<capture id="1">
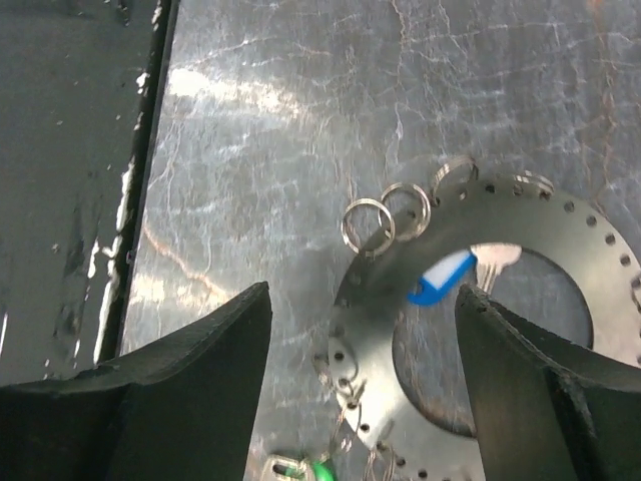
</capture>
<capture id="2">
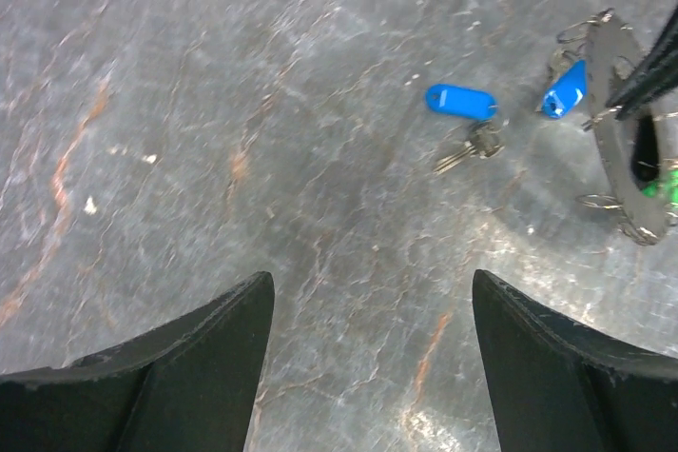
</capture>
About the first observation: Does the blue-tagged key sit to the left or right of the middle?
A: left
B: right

B

